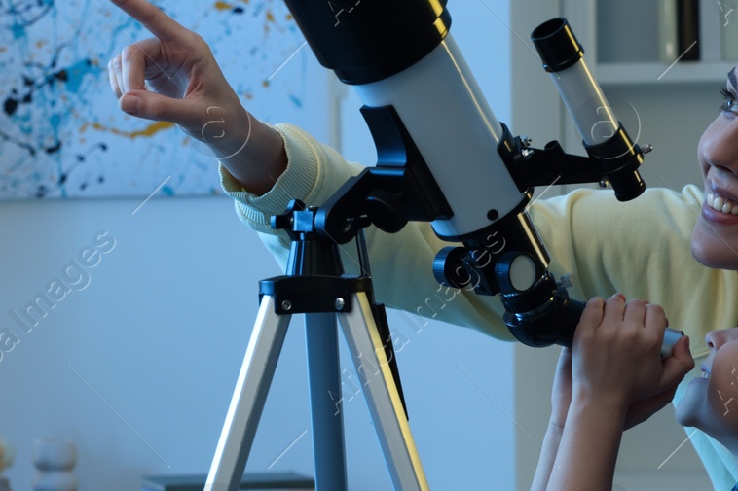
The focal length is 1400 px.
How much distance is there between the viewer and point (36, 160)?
2718 millimetres

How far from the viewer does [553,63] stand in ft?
3.77

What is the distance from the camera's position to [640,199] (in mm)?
1476

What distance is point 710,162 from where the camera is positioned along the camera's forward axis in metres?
1.23

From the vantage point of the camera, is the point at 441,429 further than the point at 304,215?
Yes

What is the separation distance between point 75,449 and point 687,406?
1670 mm

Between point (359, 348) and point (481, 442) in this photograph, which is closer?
point (359, 348)

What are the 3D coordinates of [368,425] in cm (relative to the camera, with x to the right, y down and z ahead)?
(0, 33, 252)

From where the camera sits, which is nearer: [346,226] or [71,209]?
[346,226]

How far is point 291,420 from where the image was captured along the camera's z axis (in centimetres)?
258

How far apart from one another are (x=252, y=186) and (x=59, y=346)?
149 centimetres

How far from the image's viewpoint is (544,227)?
1.46 metres

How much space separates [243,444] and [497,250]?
260 mm

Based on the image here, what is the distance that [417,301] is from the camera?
1.50m

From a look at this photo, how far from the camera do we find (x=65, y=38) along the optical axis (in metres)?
2.70

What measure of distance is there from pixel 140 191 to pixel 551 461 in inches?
65.8

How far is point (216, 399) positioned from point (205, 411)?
0.10 ft

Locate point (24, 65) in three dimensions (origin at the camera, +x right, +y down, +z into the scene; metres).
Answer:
(-0.66, -0.34, 2.72)

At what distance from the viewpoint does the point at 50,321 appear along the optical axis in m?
2.70

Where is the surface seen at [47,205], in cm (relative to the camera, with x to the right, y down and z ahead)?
(-62, -8, 272)

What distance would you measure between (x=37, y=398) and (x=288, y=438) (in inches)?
20.0
